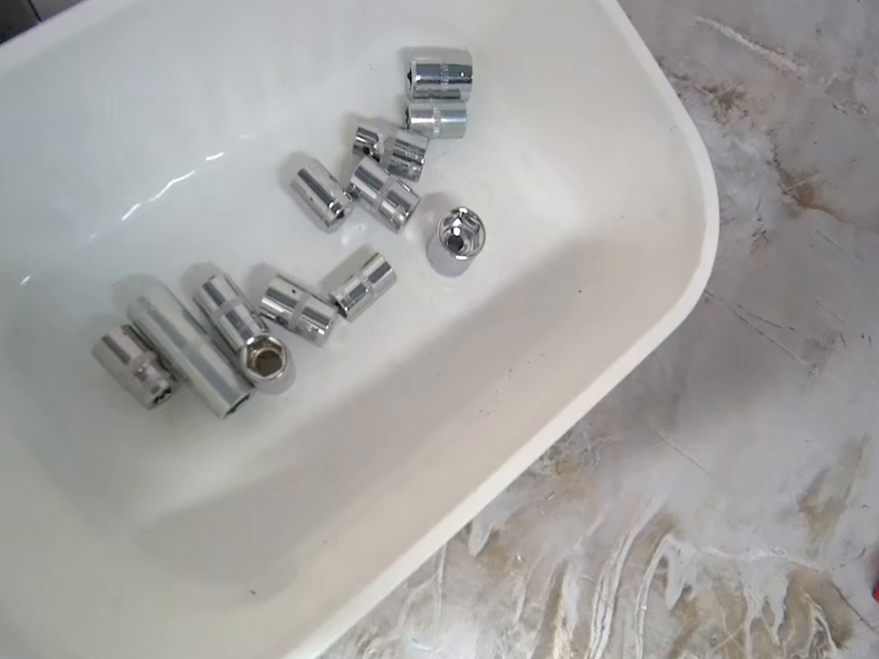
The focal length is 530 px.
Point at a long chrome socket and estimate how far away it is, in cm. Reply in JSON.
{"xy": [160, 315], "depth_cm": 18.5}
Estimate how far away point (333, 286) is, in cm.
20.8
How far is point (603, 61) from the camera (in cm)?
18.3
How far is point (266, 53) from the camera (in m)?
0.184
